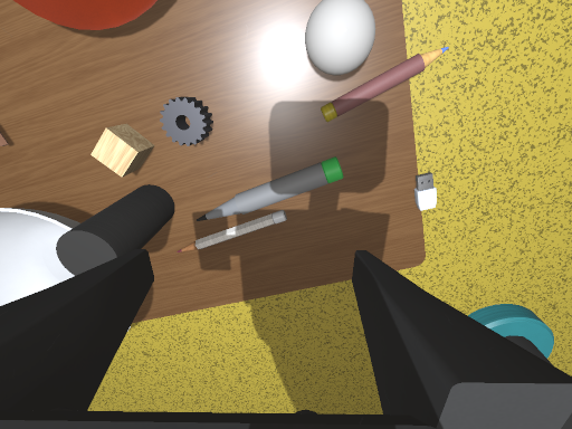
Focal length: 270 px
Relative to the camera, point (230, 344) is deeper than the block @ (122, 149) by 4.7 inches.
Of the ball @ (340, 35) and the gear @ (180, 124), the lower depth value goes to the ball.
The camera is separated from the pencil @ (237, 231) by 9.6 inches.
